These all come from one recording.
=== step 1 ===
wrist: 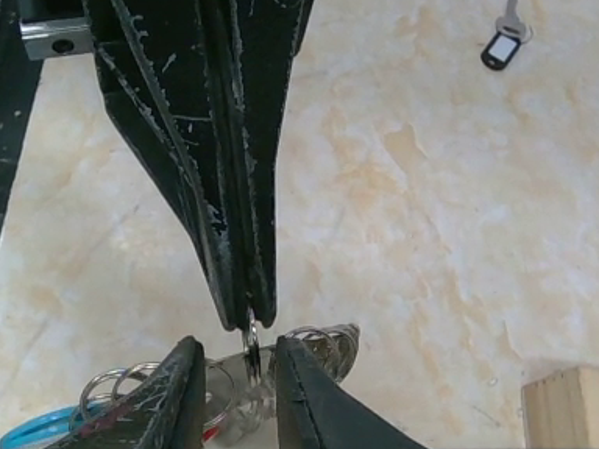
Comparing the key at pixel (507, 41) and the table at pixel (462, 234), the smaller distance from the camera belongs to the table.
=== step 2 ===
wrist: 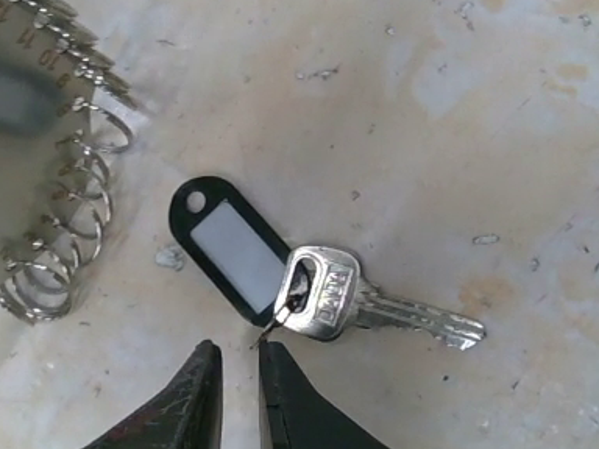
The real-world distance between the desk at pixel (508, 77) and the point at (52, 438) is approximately 16 cm.
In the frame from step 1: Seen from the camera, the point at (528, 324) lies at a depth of 39 cm.
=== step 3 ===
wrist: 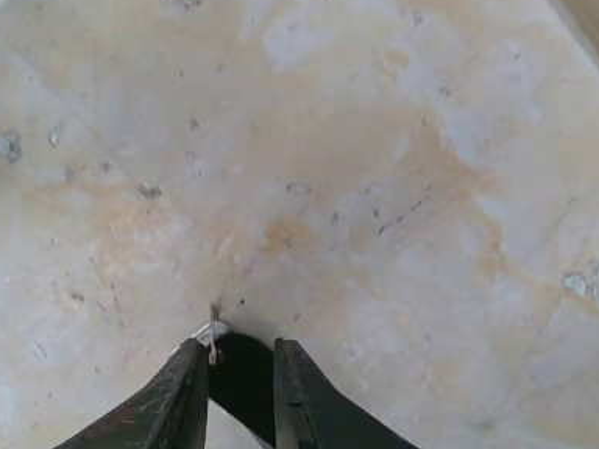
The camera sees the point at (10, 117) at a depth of 17 cm.
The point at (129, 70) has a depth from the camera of 17 cm.
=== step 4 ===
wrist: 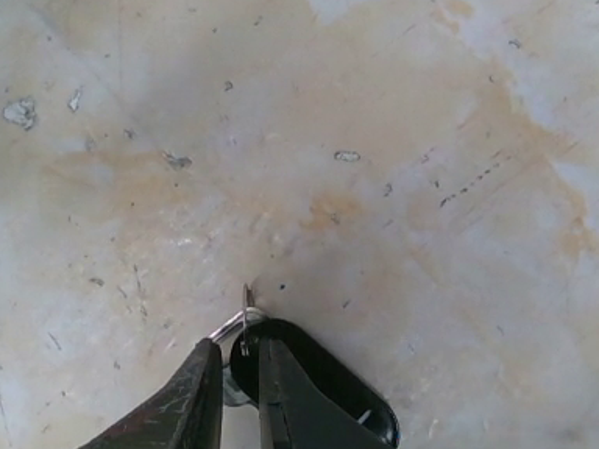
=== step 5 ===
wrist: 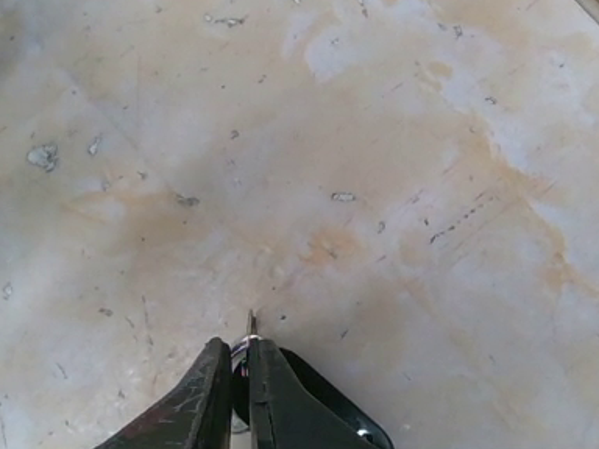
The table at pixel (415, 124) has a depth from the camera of 17 cm.
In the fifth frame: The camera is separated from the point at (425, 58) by 18 cm.
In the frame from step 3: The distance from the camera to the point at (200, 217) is 18 cm.
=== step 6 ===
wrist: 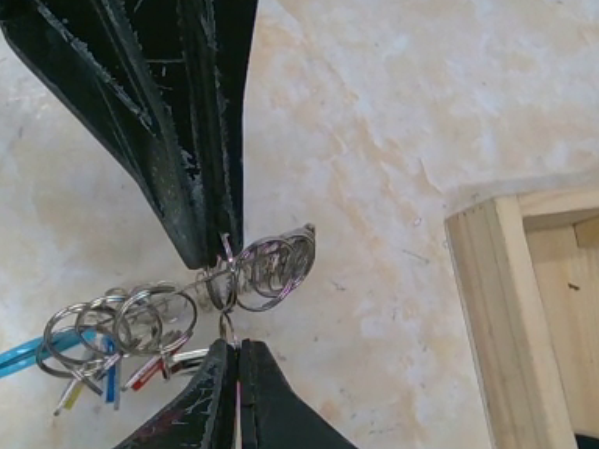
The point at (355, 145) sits 38 cm from the camera.
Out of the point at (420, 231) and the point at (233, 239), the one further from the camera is the point at (420, 231).
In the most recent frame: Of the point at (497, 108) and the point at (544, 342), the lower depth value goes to the point at (544, 342).
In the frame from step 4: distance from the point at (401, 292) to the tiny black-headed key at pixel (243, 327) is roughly 4 cm
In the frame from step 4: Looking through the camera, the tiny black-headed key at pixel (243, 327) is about 15 cm away.
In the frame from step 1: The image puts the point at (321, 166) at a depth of 40 cm.
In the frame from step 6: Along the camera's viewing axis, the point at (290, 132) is 37 cm out.
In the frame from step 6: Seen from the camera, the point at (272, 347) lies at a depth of 33 cm.
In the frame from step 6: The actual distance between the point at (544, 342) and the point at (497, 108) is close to 17 cm.
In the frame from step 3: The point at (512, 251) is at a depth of 18 cm.
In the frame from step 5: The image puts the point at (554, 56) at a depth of 18 cm.
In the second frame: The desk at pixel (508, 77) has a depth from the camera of 16 cm.
